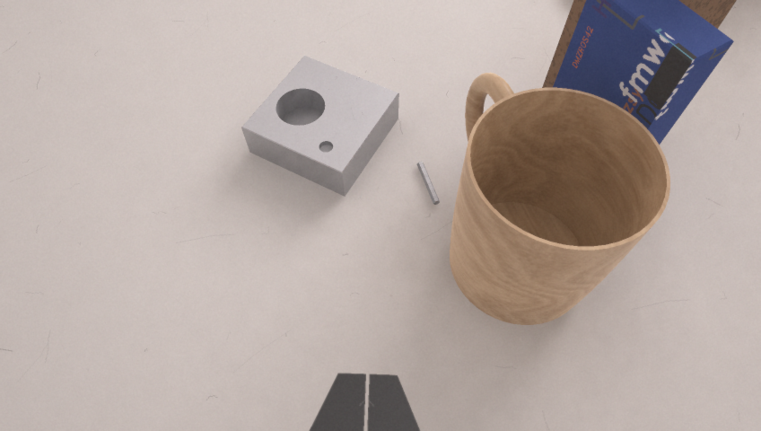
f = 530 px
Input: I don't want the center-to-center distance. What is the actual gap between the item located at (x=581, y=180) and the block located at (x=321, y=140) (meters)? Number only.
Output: 0.048
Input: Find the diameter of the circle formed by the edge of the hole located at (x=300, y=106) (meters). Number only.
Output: 0.029
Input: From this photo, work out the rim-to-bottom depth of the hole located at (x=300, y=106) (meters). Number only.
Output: 0.017
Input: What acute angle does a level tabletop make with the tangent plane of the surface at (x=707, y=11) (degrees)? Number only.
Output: 90
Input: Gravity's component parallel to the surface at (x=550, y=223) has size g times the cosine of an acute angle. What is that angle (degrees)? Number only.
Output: 90
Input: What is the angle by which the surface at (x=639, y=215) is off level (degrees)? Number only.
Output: 90
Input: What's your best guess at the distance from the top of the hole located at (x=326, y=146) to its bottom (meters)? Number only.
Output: 0.003
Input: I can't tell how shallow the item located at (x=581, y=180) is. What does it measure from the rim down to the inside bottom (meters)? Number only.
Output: 0.089
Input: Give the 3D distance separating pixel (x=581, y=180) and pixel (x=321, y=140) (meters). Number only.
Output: 0.143
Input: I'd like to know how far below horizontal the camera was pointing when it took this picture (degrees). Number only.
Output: 59
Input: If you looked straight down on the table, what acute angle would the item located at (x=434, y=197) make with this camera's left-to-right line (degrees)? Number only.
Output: 73
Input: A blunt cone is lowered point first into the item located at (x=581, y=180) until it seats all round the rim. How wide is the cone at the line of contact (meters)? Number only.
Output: 0.078
